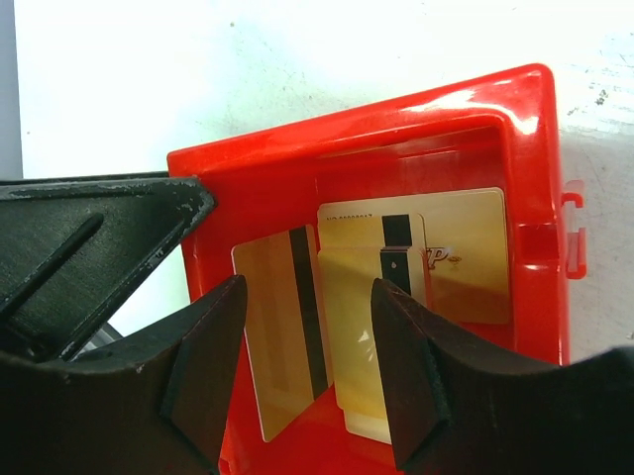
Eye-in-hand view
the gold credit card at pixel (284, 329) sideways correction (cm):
1.0 left
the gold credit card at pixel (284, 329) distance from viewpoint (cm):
17.1
